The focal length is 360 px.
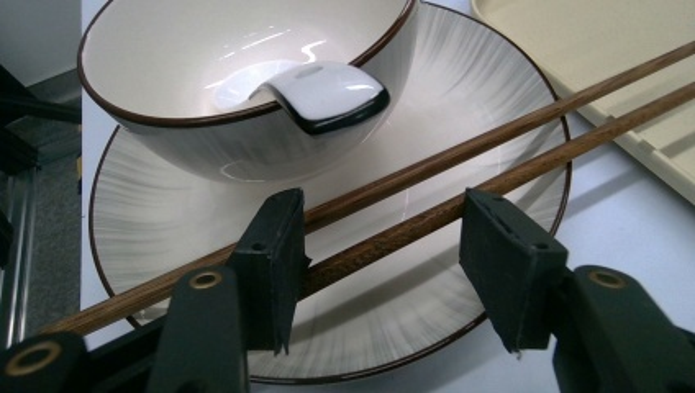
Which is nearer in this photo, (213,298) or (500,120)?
(213,298)

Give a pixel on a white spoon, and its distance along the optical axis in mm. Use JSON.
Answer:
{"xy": [328, 92], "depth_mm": 66}

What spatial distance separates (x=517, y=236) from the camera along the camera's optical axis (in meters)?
0.071

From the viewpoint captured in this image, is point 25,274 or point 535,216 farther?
point 25,274

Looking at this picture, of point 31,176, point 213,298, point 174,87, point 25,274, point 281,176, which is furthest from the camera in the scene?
point 31,176

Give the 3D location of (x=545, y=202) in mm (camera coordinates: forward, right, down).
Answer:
(114, 64, 2)

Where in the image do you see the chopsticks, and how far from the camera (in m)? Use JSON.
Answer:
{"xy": [410, 230], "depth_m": 0.091}

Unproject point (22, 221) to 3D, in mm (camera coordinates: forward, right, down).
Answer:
(947, -873, 67)

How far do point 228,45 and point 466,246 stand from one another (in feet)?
0.443

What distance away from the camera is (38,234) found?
0.918m

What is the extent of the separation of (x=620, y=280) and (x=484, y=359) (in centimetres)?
6.6

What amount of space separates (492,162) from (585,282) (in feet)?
0.294

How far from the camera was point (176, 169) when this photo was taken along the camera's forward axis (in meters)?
0.167

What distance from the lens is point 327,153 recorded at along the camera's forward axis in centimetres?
11.0

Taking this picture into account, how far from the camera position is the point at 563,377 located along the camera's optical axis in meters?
0.064

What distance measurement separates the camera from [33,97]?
3.623 feet

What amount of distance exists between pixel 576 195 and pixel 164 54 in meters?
0.174

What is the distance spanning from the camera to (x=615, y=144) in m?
0.150

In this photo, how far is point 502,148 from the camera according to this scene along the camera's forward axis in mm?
145
